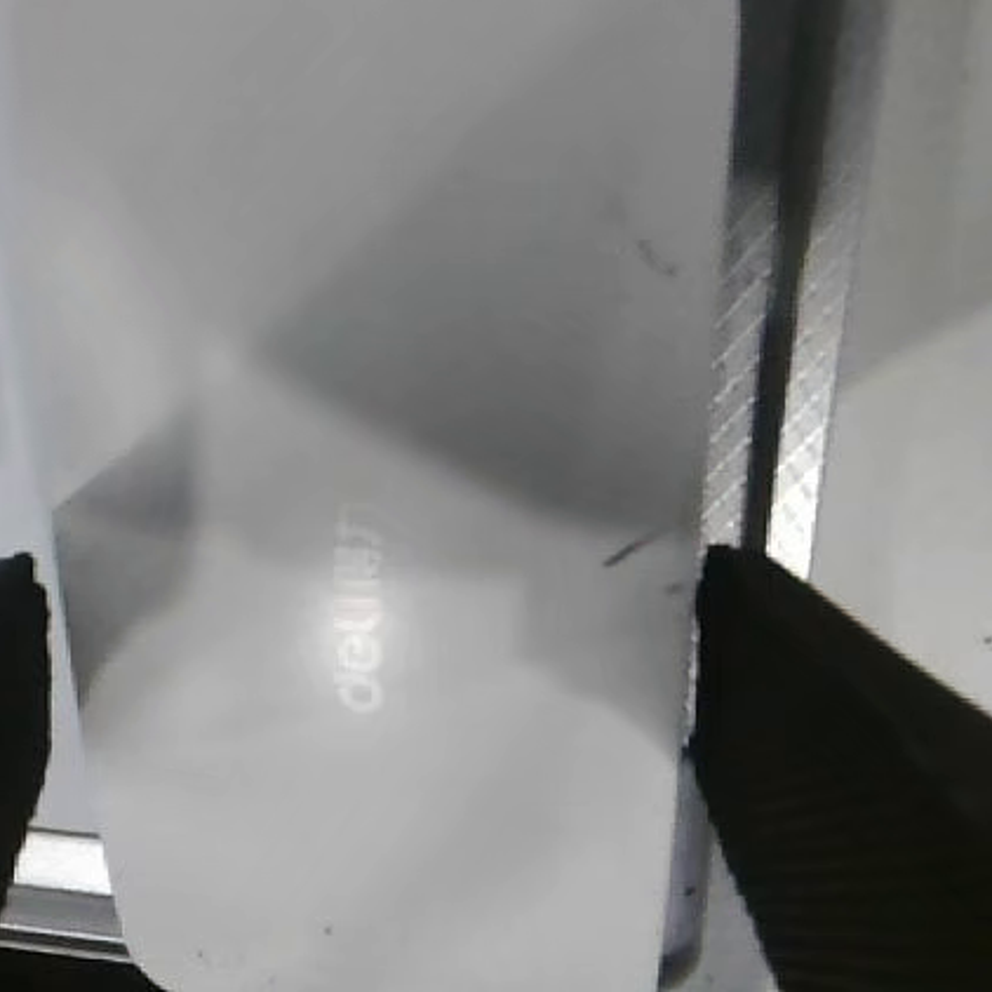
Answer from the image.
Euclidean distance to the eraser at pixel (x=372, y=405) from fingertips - 1.3 in
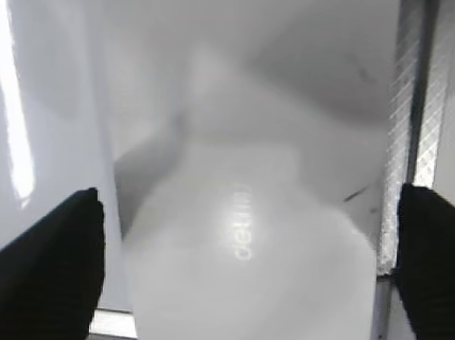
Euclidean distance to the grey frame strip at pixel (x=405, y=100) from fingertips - 2.0 in
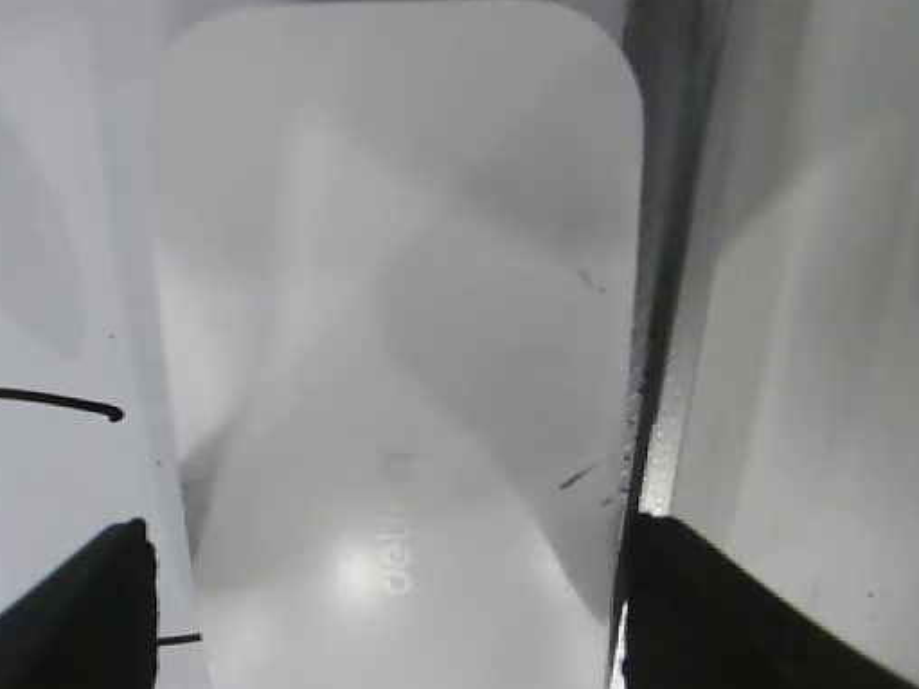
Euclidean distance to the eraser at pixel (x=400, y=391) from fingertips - 1.1 in
